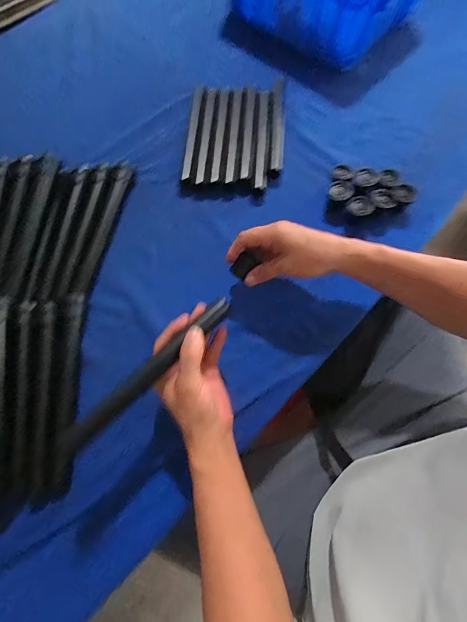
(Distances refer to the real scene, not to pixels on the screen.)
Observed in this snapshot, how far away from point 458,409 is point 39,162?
29.46 inches

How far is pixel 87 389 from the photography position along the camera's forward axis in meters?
0.43

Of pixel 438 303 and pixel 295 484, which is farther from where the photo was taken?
pixel 295 484

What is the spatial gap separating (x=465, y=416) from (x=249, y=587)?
1.270ft

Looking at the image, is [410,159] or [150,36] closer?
[150,36]

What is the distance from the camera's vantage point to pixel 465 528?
25.2 cm

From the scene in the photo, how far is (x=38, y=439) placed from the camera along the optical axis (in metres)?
0.39

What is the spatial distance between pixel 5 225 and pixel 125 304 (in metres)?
0.21

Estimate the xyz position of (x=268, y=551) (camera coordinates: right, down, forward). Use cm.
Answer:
(3.5, 24.1, 30.9)

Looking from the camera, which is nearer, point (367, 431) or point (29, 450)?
point (29, 450)

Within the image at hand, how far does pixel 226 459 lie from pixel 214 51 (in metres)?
0.75

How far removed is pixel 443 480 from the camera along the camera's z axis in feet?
1.02

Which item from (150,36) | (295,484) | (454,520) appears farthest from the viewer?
(150,36)

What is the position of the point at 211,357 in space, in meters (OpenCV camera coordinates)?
(-0.028, 0.059, 0.387)

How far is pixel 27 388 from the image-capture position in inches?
16.17

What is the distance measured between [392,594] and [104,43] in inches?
41.32

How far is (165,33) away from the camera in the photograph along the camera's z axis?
676mm

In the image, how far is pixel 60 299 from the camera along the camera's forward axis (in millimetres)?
451

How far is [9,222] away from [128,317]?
9.00 inches

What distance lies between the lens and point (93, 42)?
0.71 m

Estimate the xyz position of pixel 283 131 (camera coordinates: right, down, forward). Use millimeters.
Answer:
(89, -319, 548)

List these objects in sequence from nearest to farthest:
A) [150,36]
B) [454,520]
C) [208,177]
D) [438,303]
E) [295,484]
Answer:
[454,520], [438,303], [295,484], [208,177], [150,36]

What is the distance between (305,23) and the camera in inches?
23.36
